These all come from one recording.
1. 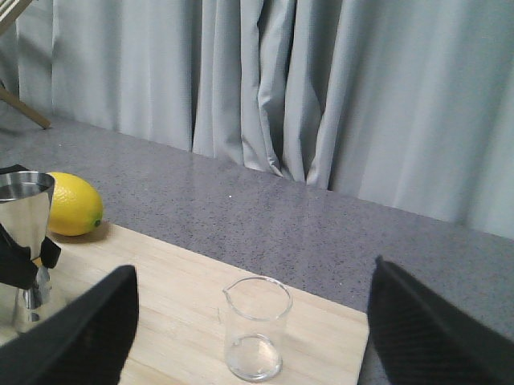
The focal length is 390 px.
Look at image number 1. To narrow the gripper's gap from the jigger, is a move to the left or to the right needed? left
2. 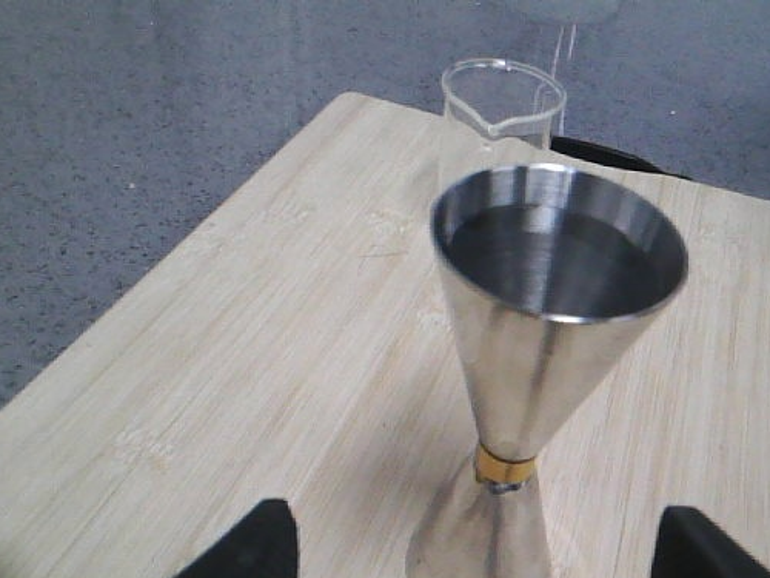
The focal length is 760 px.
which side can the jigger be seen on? right
